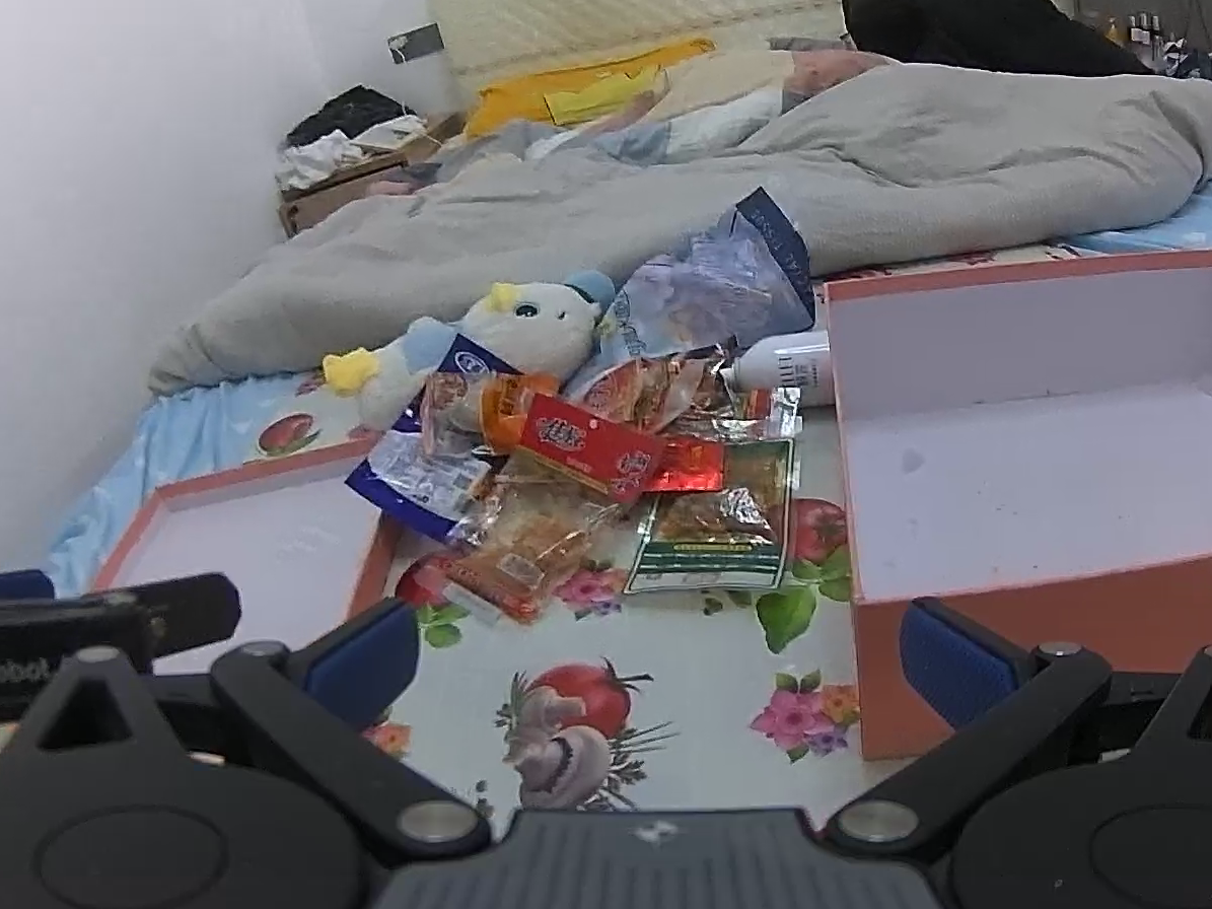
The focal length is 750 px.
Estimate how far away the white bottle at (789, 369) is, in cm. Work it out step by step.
Actual size ≈ 7.7 cm
Edge pixels: (733, 372), (829, 367)
Size in pixels = √((829 − 733)² + (372 − 367)²) = 96 px
Depth = focal length × actual size / size in pixels = 750 × 7.7 / 96 = 60.2 cm
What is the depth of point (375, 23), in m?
2.001
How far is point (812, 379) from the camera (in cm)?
57.7
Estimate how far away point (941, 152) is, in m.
0.868
